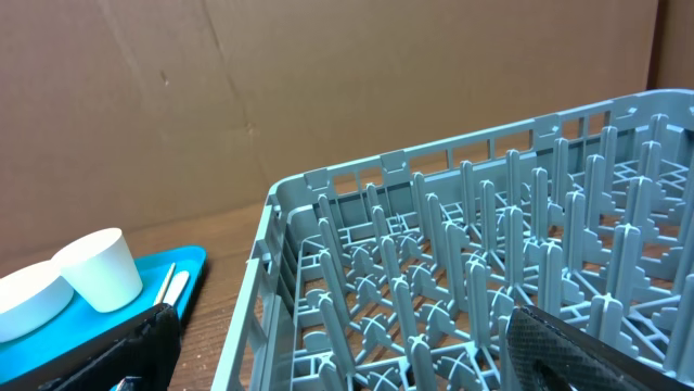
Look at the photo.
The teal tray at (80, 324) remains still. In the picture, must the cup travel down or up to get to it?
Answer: down
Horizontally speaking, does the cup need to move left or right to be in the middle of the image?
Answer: right
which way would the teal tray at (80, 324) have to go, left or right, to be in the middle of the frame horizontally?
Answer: right
